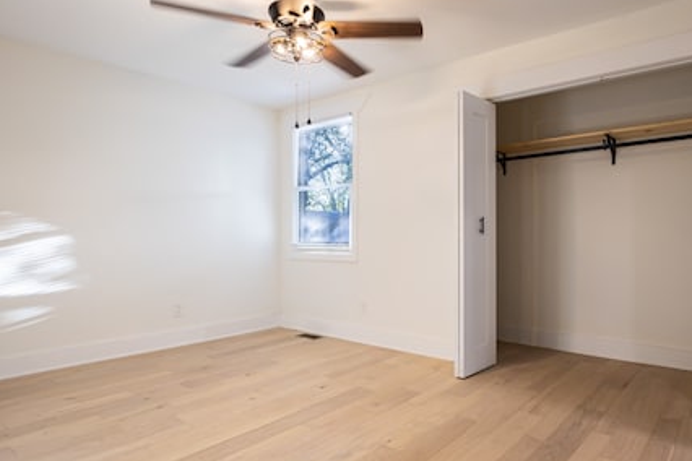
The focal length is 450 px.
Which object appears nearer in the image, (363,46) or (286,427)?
(286,427)

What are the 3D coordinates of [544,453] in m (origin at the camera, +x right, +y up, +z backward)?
(0.97, -1.08, -2.06)

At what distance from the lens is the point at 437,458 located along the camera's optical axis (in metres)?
2.10

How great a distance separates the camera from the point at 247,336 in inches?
195

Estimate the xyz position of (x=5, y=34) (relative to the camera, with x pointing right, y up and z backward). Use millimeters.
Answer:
(-2491, 1469, -3774)

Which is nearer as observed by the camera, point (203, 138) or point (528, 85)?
point (528, 85)

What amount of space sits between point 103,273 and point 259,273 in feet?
5.10

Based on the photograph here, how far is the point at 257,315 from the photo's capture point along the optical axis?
5308 mm

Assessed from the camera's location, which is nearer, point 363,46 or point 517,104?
point 363,46

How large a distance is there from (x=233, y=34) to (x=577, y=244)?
329cm

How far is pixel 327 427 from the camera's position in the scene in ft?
8.31

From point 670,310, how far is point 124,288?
15.3ft

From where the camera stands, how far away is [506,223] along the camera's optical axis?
4249 millimetres

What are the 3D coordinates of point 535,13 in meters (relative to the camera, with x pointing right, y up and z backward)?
(1.28, 1.46, -2.83)

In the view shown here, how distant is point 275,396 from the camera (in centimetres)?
308

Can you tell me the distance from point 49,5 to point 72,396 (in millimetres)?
2562

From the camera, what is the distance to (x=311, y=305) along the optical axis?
5.12 metres

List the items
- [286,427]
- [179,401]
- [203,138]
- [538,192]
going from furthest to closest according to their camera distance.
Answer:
[203,138]
[538,192]
[179,401]
[286,427]

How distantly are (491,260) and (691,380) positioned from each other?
1636 millimetres

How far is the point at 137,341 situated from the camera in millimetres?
4426

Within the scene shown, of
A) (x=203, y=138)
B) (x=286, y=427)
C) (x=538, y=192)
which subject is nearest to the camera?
(x=286, y=427)

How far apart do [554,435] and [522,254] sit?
7.05 ft

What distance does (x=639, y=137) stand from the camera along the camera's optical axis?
3.26 metres
